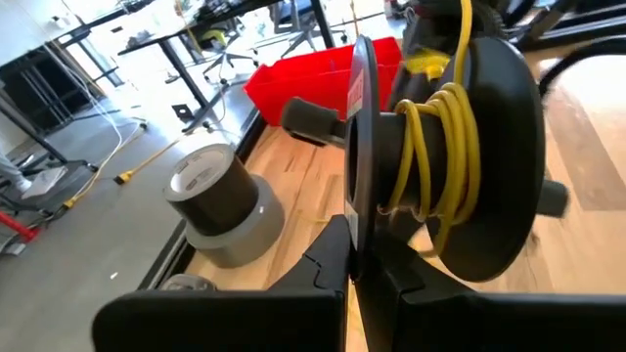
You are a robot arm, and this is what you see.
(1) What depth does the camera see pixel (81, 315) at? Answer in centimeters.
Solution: 163.1 cm.
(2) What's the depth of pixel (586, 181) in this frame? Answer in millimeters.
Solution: 356 mm.
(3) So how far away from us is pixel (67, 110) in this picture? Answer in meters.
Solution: 3.594 m.
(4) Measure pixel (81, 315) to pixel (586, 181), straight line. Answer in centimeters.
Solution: 211.0 cm.
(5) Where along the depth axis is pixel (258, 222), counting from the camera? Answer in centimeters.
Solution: 42.0 cm.
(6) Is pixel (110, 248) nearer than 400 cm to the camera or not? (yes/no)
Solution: Yes.
